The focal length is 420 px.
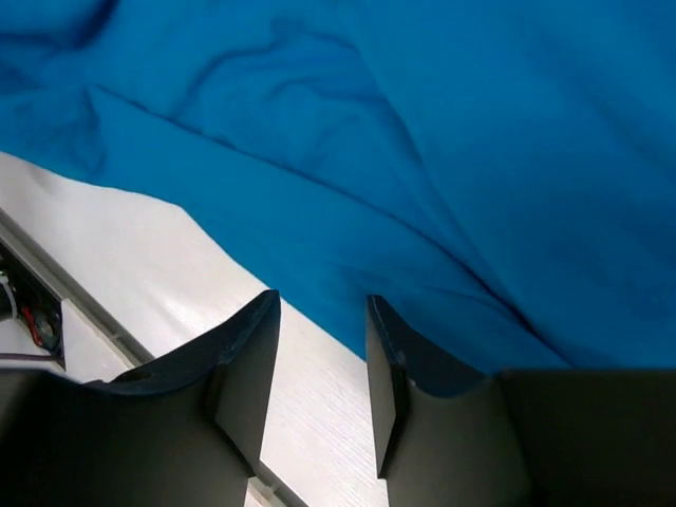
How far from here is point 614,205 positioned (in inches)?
5.39

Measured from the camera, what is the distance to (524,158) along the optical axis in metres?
0.147

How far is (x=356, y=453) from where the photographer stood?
25.0 cm

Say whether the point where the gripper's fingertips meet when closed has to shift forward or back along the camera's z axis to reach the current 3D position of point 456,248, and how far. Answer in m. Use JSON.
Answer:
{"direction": "forward", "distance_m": 0.024}

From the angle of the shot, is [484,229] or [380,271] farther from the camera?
[380,271]

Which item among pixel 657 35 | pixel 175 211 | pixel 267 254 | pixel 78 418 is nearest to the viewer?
pixel 78 418

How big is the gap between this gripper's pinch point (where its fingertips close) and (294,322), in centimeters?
9.9

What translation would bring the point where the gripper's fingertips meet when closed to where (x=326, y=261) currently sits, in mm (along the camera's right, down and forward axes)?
(1, -16, 54)

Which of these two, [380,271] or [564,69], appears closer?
[564,69]

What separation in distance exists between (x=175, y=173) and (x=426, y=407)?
0.782ft

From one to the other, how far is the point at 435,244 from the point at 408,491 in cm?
11.9

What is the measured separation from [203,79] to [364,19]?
103 mm

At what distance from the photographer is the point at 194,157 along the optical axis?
23.8cm

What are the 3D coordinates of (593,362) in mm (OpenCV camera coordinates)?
(97, 39, 156)

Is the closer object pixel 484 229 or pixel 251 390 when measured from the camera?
pixel 251 390

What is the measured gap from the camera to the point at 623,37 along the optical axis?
0.398 feet

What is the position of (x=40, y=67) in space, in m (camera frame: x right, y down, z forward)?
(-0.211, -0.137, 0.290)

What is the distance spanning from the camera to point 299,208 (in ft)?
0.672

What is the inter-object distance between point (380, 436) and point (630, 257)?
10.8cm

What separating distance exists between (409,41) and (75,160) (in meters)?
0.256

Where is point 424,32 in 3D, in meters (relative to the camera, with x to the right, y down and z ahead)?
(0.031, -0.083, 0.150)

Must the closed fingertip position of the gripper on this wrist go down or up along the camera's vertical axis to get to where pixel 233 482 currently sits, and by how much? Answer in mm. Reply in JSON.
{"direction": "down", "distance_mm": 31}

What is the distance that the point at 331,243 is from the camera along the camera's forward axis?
198 mm

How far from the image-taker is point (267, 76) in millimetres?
197

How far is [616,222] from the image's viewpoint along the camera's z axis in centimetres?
13.8

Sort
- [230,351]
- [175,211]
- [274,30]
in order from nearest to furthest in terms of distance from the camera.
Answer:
[230,351], [274,30], [175,211]

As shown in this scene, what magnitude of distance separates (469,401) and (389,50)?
5.89 inches
